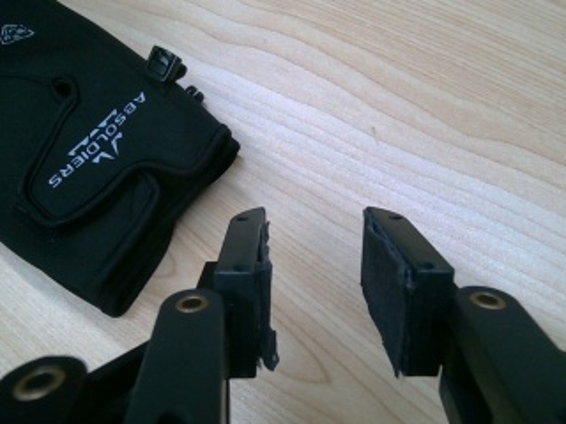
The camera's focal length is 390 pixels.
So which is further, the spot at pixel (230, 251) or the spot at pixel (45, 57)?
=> The spot at pixel (45, 57).
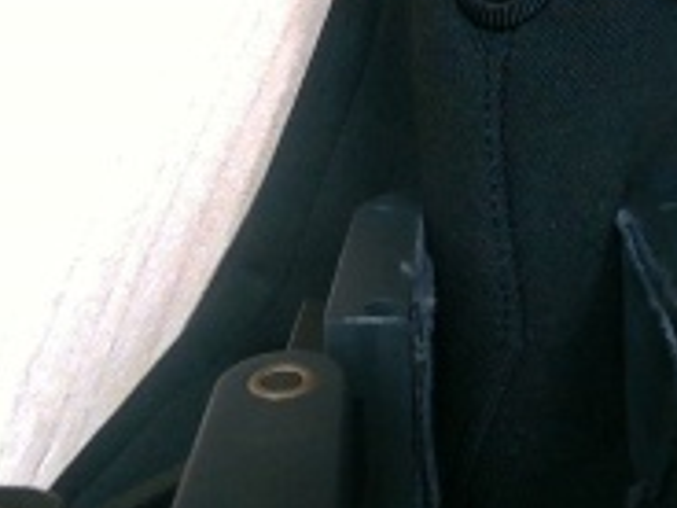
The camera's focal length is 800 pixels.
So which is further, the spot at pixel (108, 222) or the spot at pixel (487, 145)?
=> The spot at pixel (108, 222).
